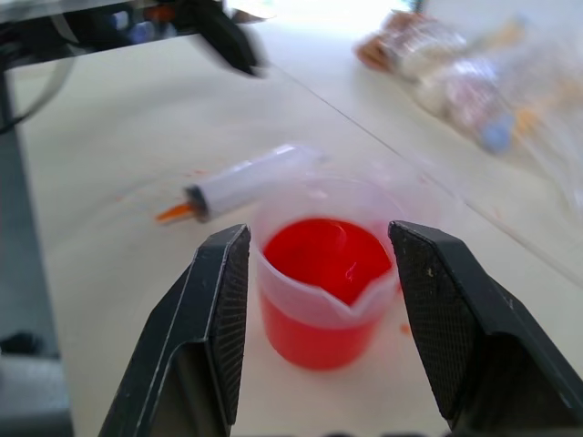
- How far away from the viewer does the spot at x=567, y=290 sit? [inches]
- 11.3 in.
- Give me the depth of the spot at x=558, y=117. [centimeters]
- 39.8 cm.
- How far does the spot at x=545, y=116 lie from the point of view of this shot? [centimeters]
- 40.6 cm.
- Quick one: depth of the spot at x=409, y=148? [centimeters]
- 43.5 cm.
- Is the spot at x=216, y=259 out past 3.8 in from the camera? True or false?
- False.
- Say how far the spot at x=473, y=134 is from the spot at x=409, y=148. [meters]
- 0.084 m.
